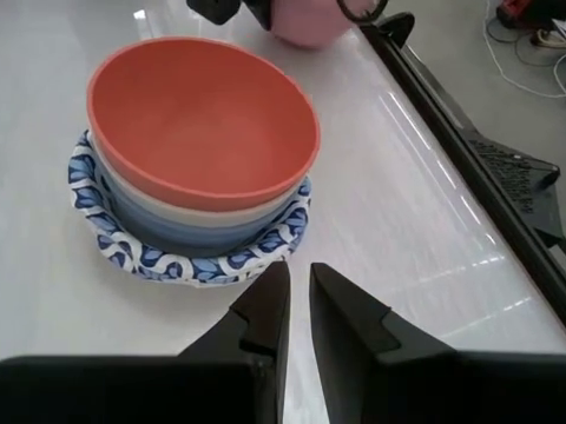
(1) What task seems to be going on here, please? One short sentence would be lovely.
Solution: The gripper seems to be stacking or handling bowls on a table.
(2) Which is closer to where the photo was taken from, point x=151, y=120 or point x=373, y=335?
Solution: Point x=373, y=335
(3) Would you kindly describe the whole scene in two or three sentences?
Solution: Several bowls are nested together on a shiny table, with a blue patterned dish at the bottom and a coral-red bowl on top. Two dark gripper fingers reach in from the bottom of the view, and a pink object sits partly out of view at the top. Beyond the table's dark edge, some cables can be seen on the right.
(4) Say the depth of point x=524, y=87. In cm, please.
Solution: 243.2 cm
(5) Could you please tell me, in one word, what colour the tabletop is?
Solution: White
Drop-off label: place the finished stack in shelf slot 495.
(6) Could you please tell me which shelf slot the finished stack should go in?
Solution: Shelf slot 495
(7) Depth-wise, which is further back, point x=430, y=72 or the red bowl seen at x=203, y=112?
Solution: Point x=430, y=72
